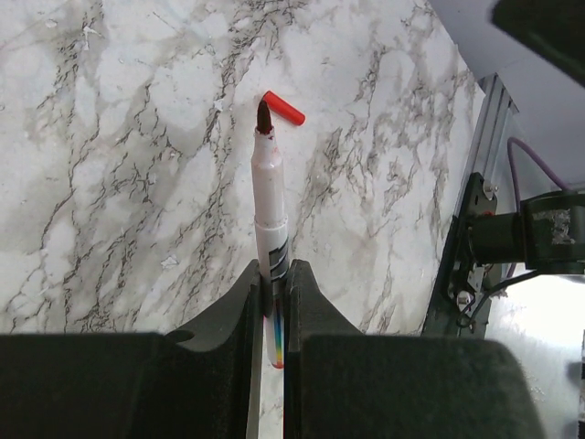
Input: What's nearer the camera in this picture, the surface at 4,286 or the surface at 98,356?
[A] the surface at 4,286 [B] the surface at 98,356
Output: B
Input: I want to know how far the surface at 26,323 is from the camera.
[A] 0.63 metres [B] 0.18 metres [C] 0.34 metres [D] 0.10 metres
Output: B
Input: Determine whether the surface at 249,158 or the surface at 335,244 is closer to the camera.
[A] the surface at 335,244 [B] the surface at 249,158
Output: B
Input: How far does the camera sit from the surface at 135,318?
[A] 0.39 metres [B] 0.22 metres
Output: B
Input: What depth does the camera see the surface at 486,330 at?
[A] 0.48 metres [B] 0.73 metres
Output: A
